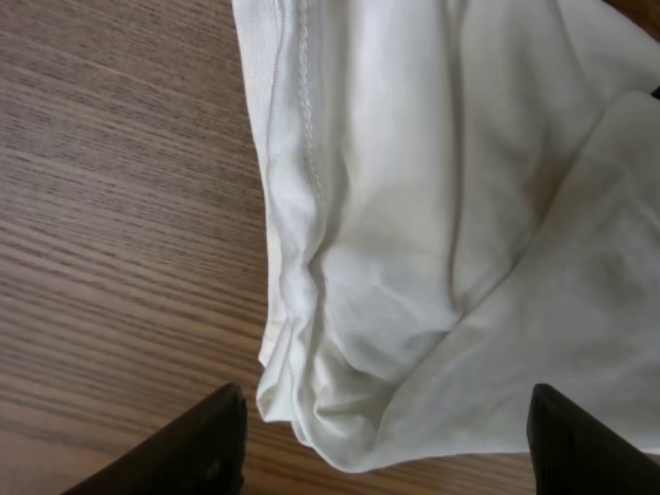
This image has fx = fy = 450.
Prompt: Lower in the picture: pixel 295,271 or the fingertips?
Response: the fingertips

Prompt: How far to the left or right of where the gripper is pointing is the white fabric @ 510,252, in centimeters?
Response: right by 4.3 centimeters

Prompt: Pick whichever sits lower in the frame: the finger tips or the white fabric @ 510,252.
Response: the finger tips

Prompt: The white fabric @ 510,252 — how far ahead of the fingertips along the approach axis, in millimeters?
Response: 72 millimeters

